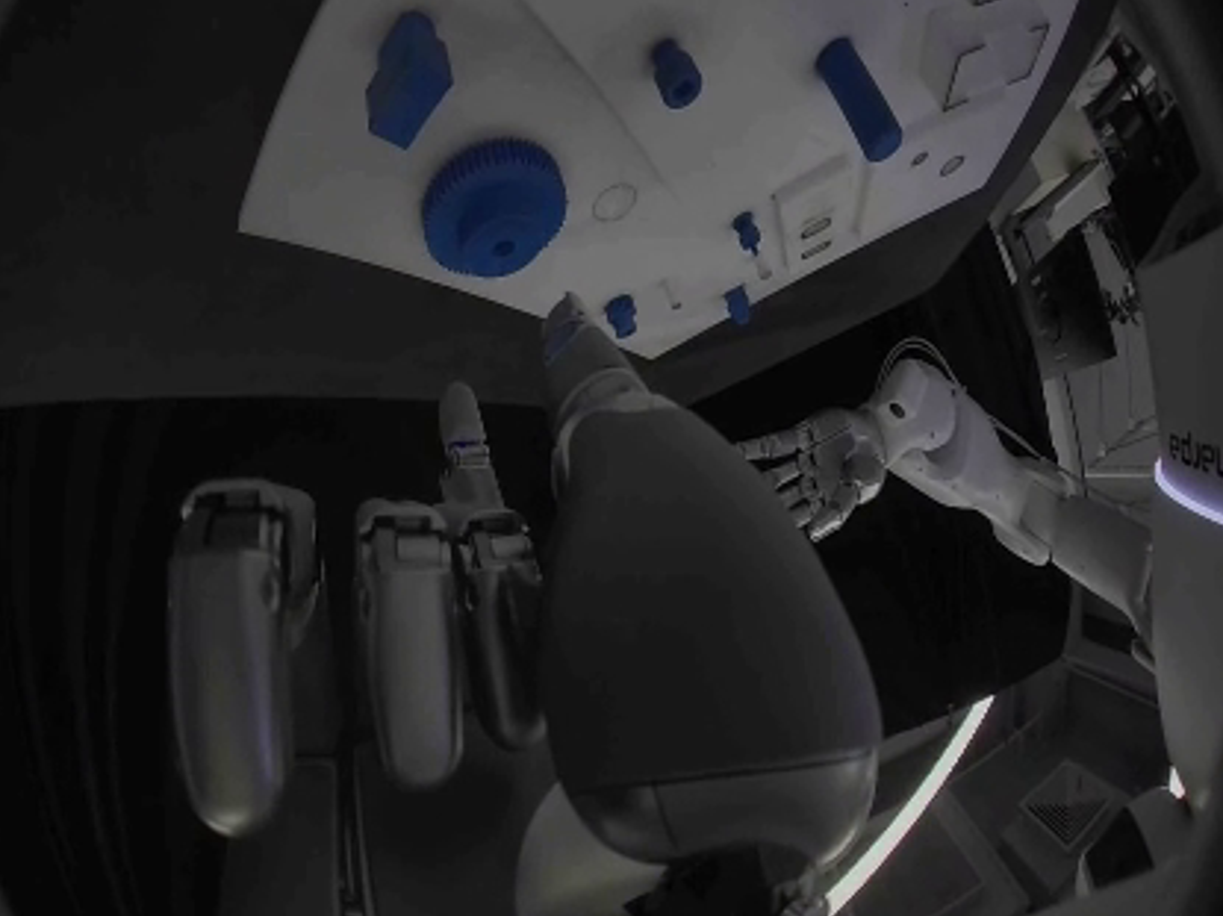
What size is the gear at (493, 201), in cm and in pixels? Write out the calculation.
True size ≈ 5.0 cm
Opposite edges: (493, 139), (493, 278)
Size in the image = 278 - 139 = 139 px
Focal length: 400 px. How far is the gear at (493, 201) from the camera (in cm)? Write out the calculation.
Depth = focal length * true size / size in the image = 400 * 5.0 / 139 = 14.4 cm
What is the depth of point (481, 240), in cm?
14.6
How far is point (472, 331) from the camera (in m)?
0.262
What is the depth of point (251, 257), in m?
0.133
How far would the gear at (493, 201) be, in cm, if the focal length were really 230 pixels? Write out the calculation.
Depth = focal length * true size / size in the image = 230 * 5.0 / 139 = 8.3 cm
